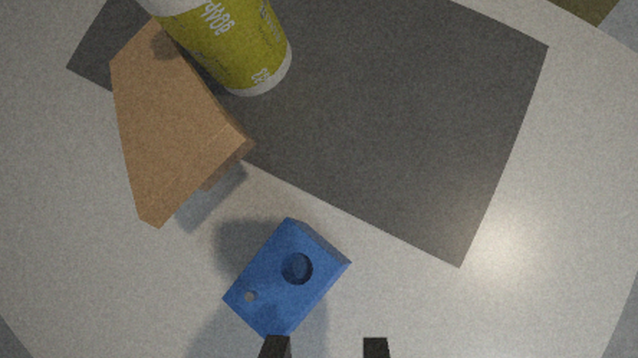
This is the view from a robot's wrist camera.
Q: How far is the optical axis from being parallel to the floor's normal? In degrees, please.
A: 16°
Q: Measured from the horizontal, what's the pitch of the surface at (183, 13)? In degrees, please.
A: 90°
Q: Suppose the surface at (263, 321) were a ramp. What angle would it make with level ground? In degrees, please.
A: 0°
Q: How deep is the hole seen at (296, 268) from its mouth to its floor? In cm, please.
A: 2.7cm
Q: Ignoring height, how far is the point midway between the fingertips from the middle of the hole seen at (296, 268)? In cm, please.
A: 4.5cm
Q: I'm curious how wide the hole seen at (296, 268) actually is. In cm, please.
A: 2.0cm
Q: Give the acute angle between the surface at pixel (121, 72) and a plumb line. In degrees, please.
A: 66°
